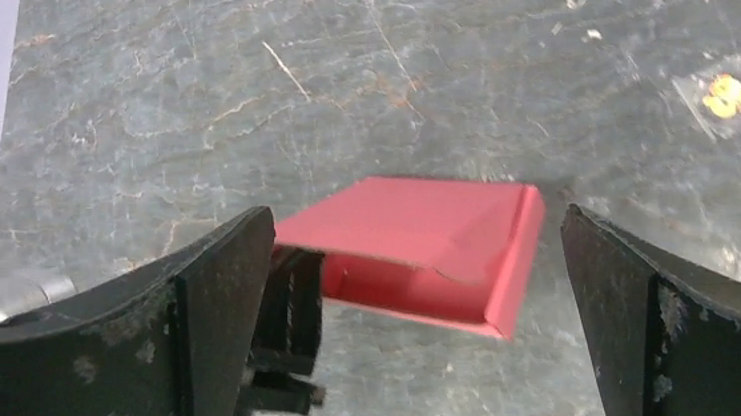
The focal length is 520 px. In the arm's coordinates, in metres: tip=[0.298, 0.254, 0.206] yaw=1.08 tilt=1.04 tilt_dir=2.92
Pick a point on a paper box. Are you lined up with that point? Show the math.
Paper box: at (435, 253)
Where the gripper would land if lowered straight down: (531, 210)
Error right in the picture ≈ -0.025 m
Error up in the picture ≈ -0.017 m
Picture right, in the arm's axes = (cos(yaw), sin(yaw)) = (cos(1.08), sin(1.08)) = (0.471, 0.882)
Picture up, in the arm's axes = (-sin(yaw), cos(yaw)) = (-0.882, 0.471)
Move = error right * picture right + error up * picture up = -0.025 * (0.471, 0.882) + (-0.017) * (-0.882, 0.471) = (0.003, -0.030) m
Target = tip + move = (0.298, 0.254) + (0.003, -0.030) = (0.301, 0.224) m
Distance to move = sqrt(0.003^2 + (-0.030)^2) = 0.030 m
Lined up (within 0.02 m)? 0.030 >= 0.02, so no
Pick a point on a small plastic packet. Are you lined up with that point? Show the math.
Small plastic packet: at (728, 95)
Where the gripper would land if lowered straight down: (531, 210)
Error right in the picture ≈ 0.103 m
Error up in the picture ≈ 0.062 m
Picture right, in the arm's axes = (cos(yaw), sin(yaw)) = (cos(1.08), sin(1.08)) = (0.471, 0.882)
Picture up, in the arm's axes = (-sin(yaw), cos(yaw)) = (-0.882, 0.471)
Move = error right * picture right + error up * picture up = 0.103 * (0.471, 0.882) + 0.062 * (-0.882, 0.471) = (-0.006, 0.120) m
Target = tip + move = (0.298, 0.254) + (-0.006, 0.120) = (0.292, 0.374) m
Distance to move = sqrt((-0.006)^2 + 0.120^2) = 0.120 m
Lined up (within 0.02 m)? 0.120 >= 0.02, so no
